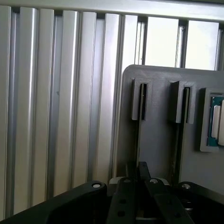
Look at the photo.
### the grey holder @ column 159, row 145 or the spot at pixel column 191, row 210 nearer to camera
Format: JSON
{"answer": "spot at pixel column 191, row 210"}

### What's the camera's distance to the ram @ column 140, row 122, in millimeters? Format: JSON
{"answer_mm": 153}

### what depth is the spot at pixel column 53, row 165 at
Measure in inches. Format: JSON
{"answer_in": 7}

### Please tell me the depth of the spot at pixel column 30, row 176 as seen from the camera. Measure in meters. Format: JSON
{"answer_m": 0.19}

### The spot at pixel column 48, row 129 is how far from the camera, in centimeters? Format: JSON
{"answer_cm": 18}

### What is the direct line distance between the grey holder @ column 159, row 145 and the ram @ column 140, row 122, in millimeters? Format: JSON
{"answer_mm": 38}

